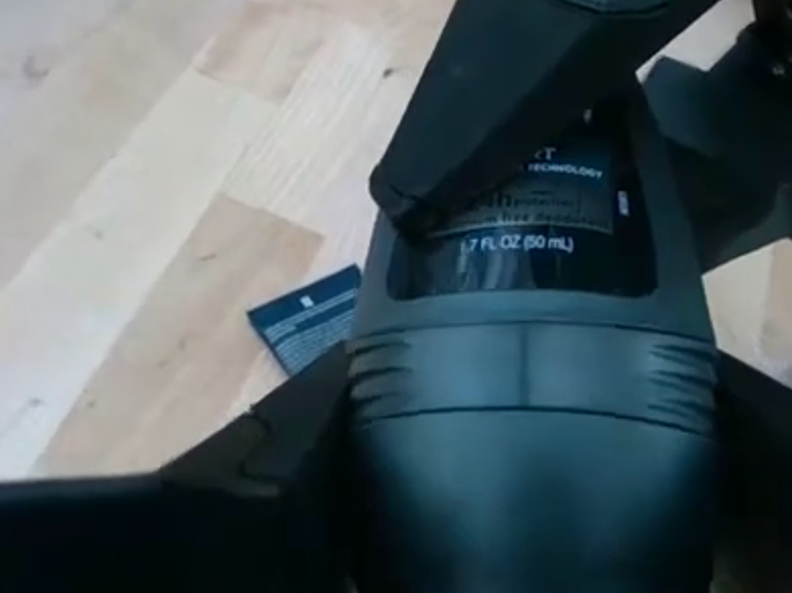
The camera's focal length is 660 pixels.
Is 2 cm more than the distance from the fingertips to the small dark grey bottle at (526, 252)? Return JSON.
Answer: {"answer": false}
